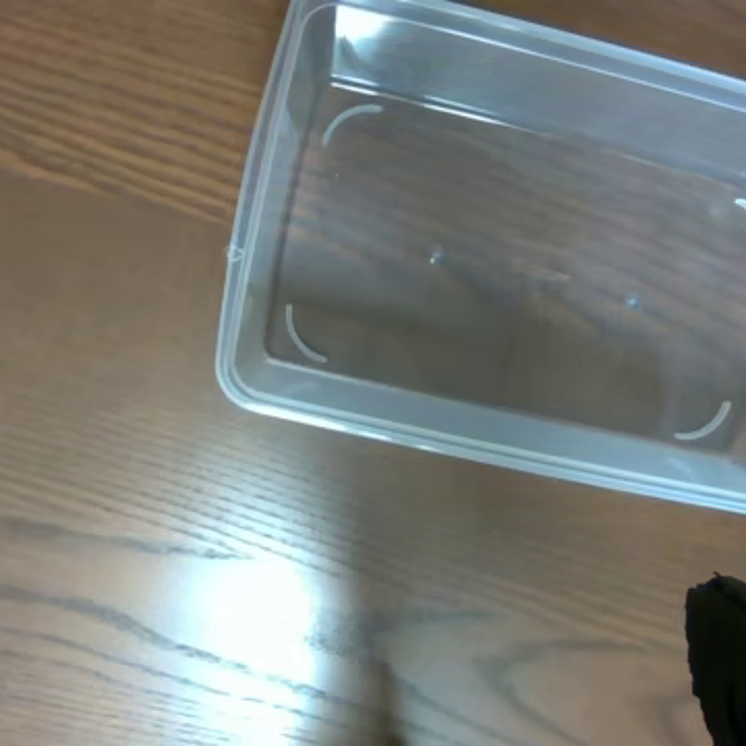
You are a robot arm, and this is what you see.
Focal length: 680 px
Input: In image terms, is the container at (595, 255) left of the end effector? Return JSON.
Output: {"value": false}
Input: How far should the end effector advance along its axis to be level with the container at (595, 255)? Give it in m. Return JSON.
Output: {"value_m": 0.318}
